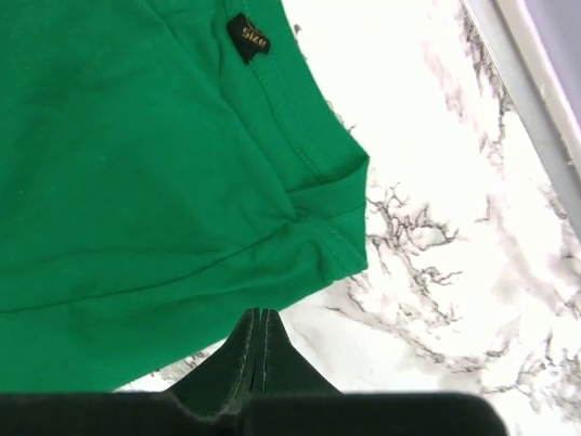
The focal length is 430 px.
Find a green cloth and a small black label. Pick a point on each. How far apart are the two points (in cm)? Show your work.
Green cloth: pixel (140, 184), depth ≈ 18.3 cm
Small black label: pixel (248, 38), depth ≈ 17.9 cm
Offset in the image plane ≈ 7.7 cm
Depth offset = 18.3 − 17.9 = 0.4 cm
Straight-line distance = √(offset in the image plane² + depth offset²) = √(7.7² + 0.4²) = 7.7 cm
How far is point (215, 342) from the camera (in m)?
0.207
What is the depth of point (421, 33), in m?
0.212
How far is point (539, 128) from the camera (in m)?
0.254
